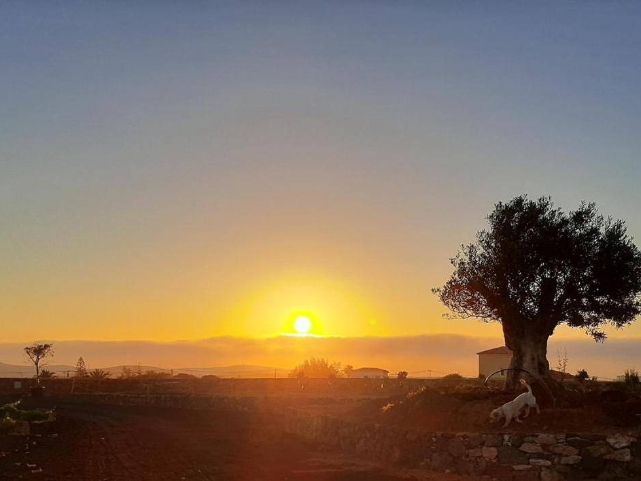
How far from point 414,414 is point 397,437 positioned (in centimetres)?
97

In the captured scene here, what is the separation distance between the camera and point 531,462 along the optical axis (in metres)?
16.5

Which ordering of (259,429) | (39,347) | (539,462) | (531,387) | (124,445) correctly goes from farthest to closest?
1. (39,347)
2. (259,429)
3. (124,445)
4. (531,387)
5. (539,462)

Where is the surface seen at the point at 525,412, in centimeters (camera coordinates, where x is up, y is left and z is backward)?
(-455, -544, -1835)

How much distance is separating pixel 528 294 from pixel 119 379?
44999 mm

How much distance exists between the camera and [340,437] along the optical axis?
77.9 feet

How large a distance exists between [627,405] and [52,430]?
21936 mm

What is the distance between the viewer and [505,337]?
22.0 m

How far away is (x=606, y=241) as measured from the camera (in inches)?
844

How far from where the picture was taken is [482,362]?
59.2 meters

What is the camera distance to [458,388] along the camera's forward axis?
886 inches

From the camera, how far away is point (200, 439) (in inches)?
1048

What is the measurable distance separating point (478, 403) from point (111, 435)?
15.7m

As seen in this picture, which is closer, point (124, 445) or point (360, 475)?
point (360, 475)

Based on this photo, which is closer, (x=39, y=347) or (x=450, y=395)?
(x=450, y=395)

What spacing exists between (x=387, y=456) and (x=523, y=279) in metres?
6.70

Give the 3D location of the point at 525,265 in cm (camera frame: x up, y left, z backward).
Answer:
(-77, -623, -2111)

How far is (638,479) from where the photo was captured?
1609 cm

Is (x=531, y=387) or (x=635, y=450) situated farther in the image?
(x=531, y=387)

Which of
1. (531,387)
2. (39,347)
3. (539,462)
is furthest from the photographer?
(39,347)

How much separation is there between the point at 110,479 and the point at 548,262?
1385cm

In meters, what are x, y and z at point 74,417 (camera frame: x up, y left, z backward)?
(-9.07, 12.61, -36.15)

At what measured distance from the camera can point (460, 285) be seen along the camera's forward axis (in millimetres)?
22732
